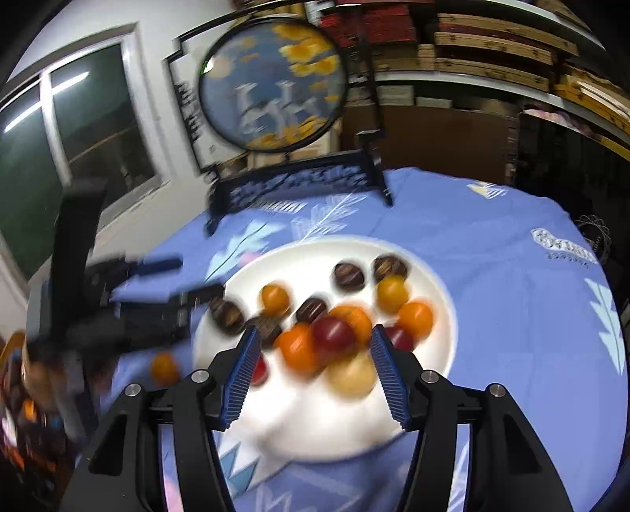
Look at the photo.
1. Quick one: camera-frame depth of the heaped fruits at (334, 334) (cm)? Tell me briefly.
About 16.3 cm.
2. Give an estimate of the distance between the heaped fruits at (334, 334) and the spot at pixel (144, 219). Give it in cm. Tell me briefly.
Estimated: 134.9 cm.
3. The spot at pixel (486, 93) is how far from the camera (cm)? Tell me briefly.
That's 65.3 cm.
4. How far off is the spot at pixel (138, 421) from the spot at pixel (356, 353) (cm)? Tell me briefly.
They're about 16.0 cm apart.
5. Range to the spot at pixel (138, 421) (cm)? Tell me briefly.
4.8 cm.
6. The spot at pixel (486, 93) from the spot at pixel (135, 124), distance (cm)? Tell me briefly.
approx 179.1 cm
